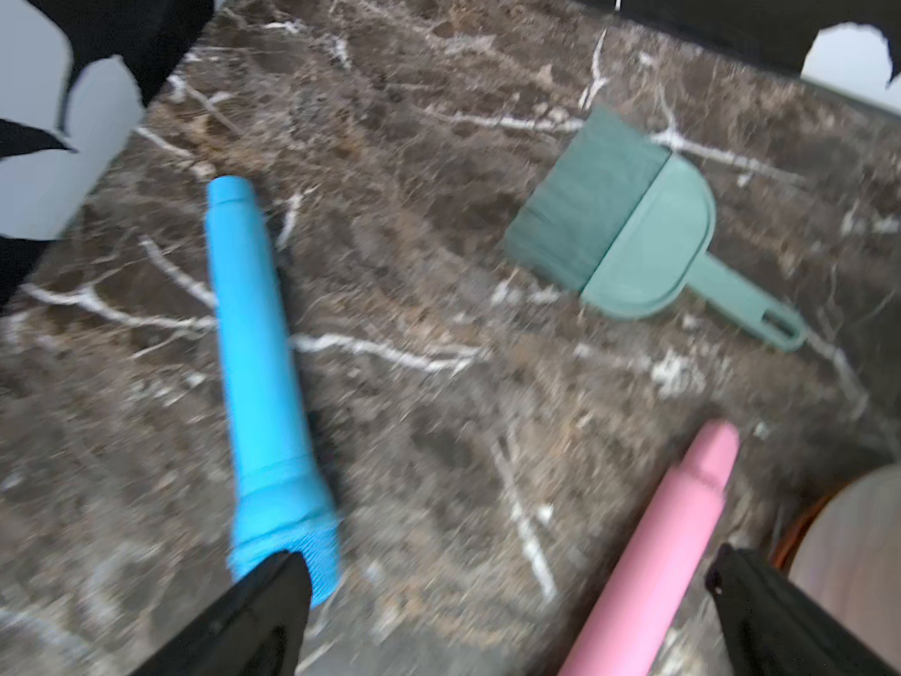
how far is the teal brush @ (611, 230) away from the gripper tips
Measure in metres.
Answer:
0.230 meters
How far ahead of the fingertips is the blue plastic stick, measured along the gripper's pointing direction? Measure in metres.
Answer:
0.082 meters
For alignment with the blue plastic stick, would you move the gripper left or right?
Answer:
Left
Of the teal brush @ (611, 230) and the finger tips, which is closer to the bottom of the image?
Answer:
The finger tips
